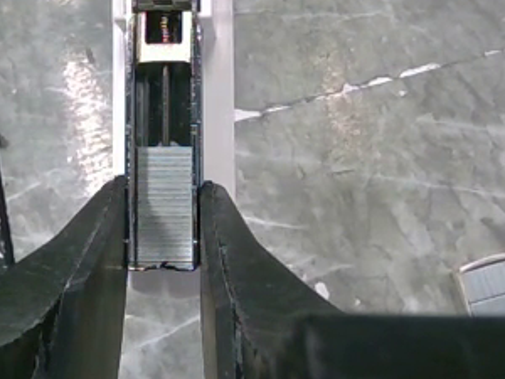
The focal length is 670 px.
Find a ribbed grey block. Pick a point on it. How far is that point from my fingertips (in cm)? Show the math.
Where the fingertips would meet: at (163, 201), depth ≈ 14.9 cm
Ribbed grey block: at (165, 165), depth ≈ 14.2 cm
Ahead = object depth - fingertip depth = 14.2 - 14.9 = -0.7 cm
Right of the fingertips ≈ 0.1 cm
Down from the fingertips ≈ -0.9 cm
Distance = sqrt(ahead^2 + right^2 + down^2) = sqrt((-0.7)^2 + 0.1^2 + (-0.9)^2) = 1.1 cm
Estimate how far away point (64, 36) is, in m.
0.332
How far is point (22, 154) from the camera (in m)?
0.320
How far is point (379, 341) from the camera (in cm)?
3.3
